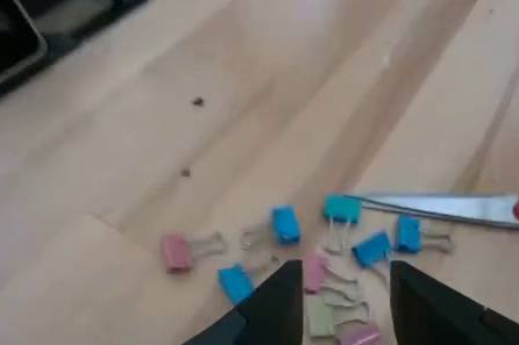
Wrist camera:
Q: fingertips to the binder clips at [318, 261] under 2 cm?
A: nope
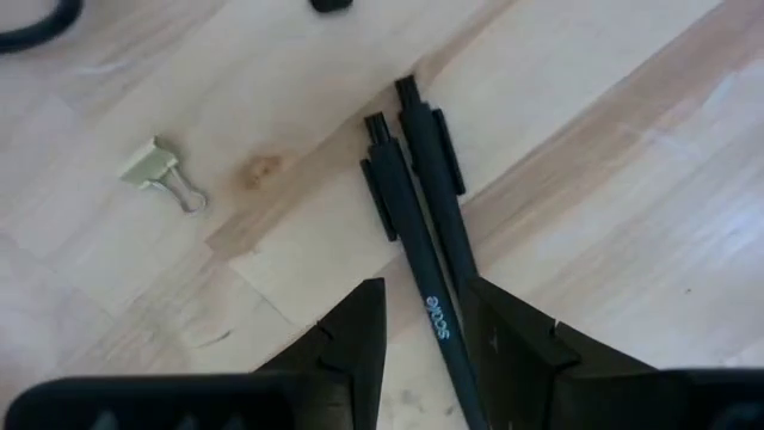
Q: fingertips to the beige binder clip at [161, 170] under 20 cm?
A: yep
